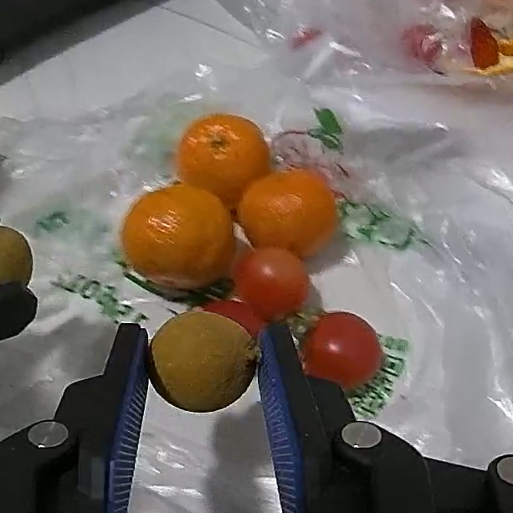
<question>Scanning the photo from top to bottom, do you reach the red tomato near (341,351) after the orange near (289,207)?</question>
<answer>yes</answer>
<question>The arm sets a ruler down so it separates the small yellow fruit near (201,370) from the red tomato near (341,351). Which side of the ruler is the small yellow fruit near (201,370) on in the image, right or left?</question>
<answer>left</answer>
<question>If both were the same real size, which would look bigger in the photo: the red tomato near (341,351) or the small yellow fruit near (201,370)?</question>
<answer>the small yellow fruit</answer>
